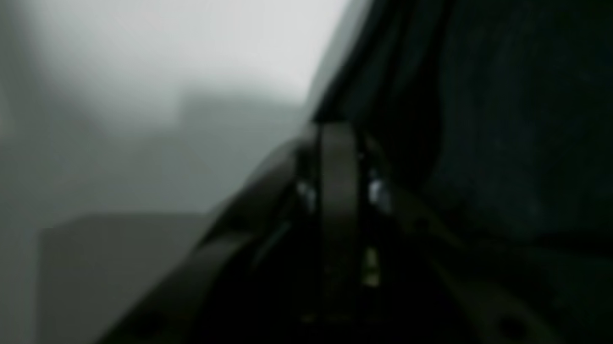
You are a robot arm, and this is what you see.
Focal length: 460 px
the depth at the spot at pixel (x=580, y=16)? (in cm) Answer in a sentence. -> The spot at pixel (x=580, y=16) sits about 12.6 cm away.
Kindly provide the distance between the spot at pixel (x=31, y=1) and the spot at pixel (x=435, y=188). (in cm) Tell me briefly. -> ~12.2 cm
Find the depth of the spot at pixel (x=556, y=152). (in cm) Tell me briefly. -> Approximately 11.9 cm.
